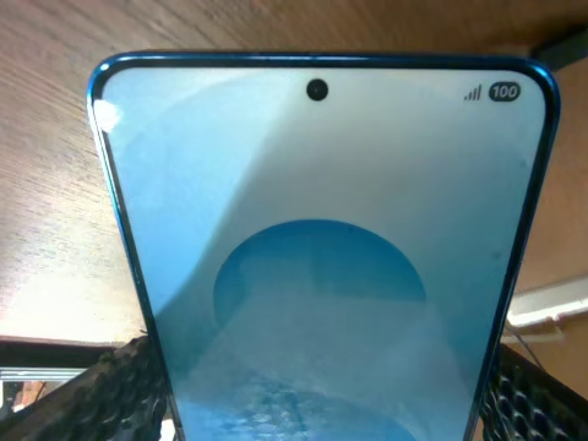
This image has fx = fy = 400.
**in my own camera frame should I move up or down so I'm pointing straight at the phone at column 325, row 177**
The gripper should go up.

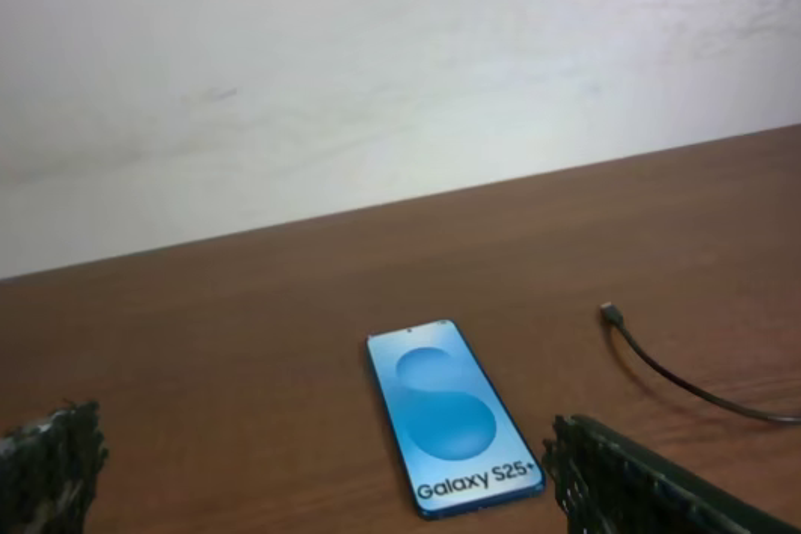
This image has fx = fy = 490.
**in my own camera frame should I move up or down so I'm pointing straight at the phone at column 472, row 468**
The gripper should go down.

